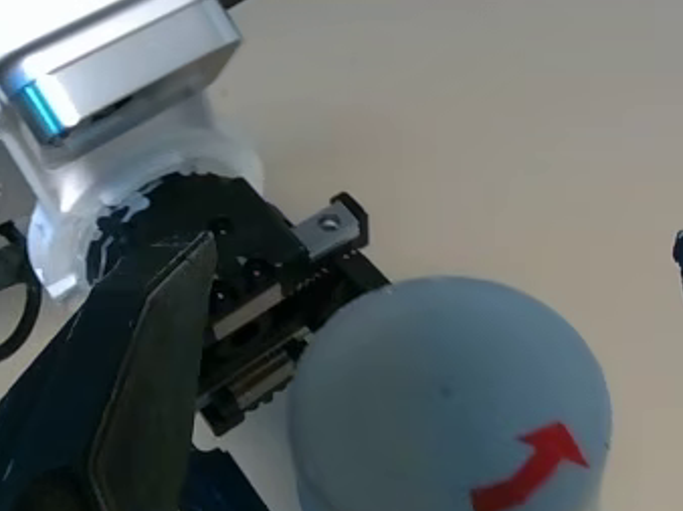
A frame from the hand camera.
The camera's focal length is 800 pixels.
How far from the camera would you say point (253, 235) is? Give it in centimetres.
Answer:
Looks like 20.5 cm.
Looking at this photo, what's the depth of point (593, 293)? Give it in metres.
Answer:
Roughly 0.368 m from the viewpoint.
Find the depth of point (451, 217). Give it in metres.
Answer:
0.415 m from the camera.
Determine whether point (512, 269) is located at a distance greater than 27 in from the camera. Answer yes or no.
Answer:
No.
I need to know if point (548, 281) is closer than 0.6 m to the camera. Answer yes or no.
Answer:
Yes.
